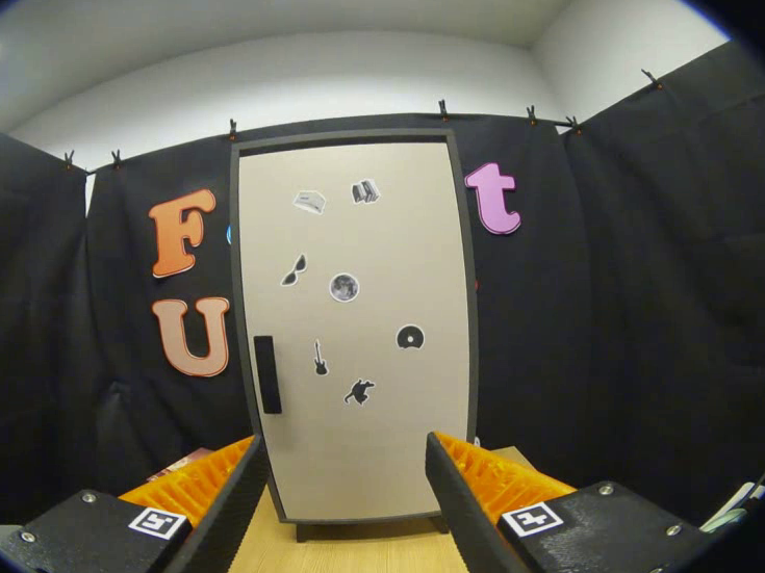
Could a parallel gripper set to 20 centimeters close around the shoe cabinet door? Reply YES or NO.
NO.
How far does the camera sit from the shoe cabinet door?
Around 51.8 centimeters.
